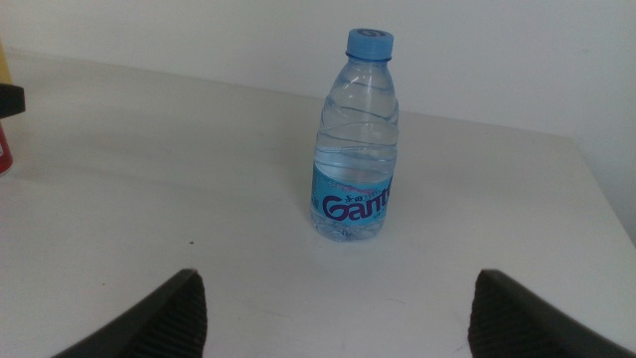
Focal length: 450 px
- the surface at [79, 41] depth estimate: 68cm
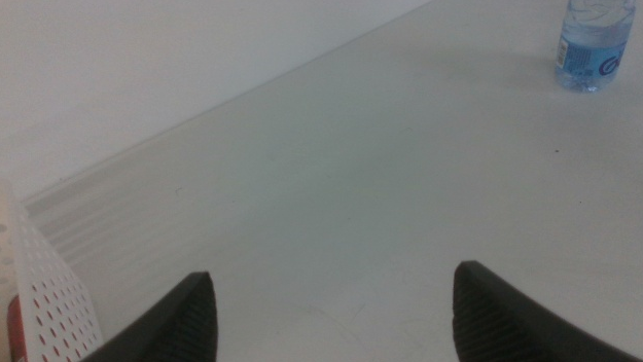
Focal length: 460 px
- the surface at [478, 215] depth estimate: 44cm
